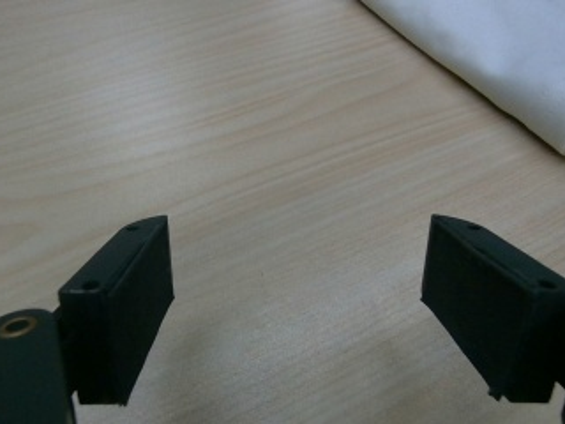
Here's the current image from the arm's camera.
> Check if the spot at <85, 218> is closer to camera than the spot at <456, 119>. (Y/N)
Y
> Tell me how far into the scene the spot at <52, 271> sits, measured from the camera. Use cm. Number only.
12.6
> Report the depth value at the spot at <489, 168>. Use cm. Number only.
16.1
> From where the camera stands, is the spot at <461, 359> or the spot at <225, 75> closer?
spot at <461, 359>
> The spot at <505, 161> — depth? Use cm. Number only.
16.4
